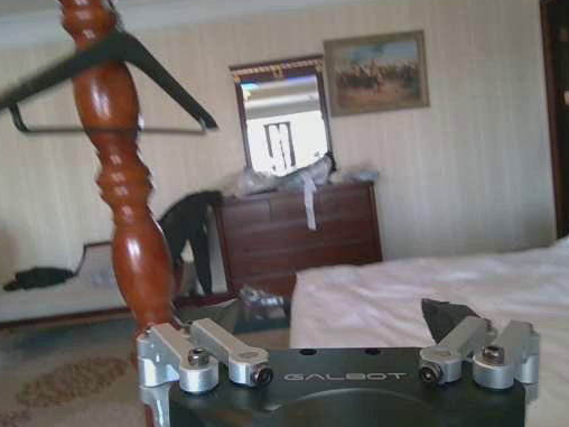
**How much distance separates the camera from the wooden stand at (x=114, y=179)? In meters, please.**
0.61 meters.

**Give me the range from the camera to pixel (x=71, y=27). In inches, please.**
23 inches.

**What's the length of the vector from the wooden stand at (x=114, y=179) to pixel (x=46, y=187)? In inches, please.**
142 inches.

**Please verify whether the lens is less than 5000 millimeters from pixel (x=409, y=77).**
Yes.

